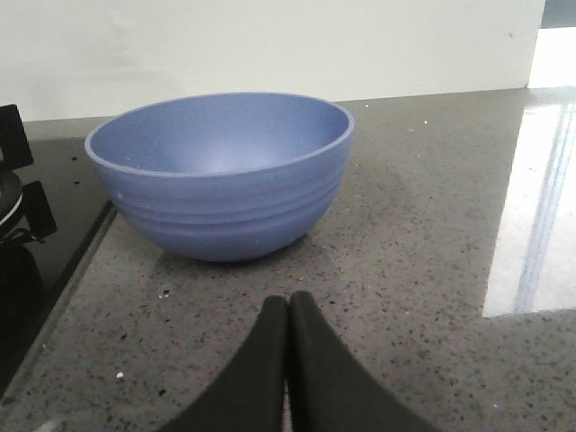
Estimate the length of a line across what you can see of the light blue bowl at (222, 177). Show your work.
Physical size ≈ 12.1 cm
Opposite edges: (100, 176), (341, 176)
Size in the image = 341 - 100 = 241 px
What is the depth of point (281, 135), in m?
0.324
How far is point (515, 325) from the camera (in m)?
0.207
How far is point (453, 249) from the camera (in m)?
0.263
